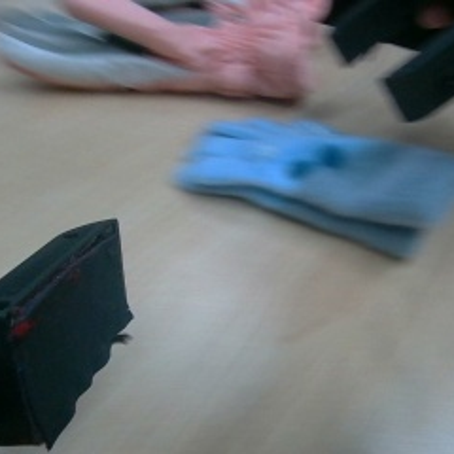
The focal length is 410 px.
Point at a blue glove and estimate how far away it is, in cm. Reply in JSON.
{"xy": [331, 178], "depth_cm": 19.2}
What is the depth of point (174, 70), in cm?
27.0
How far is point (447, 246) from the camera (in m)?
0.196
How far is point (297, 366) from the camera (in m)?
0.141
